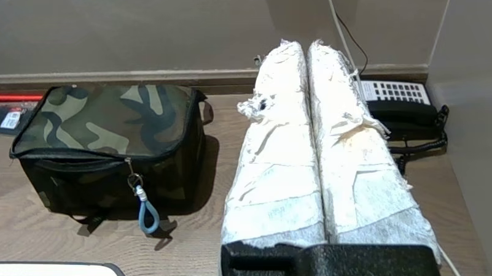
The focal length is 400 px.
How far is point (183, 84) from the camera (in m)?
1.007
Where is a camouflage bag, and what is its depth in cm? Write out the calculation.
Pixel: (106, 134)
Opposite edges: (12, 149), (201, 152)
Span in pixels = √((201 − 12)² + (152 − 149)²) = 189 px
Physical span ≈ 34.0 cm
Depth = focal length × physical span / span in pixels = 400 × 34.0 / 189 = 72.0 cm
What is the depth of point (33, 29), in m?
0.906
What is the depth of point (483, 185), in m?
0.723
